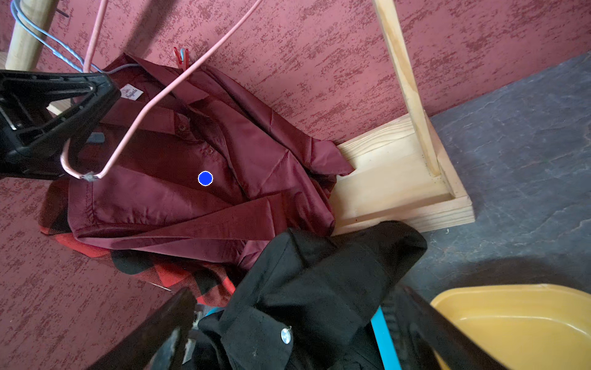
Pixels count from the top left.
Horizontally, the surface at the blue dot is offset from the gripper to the left.
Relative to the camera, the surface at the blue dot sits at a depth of 0.384 metres.
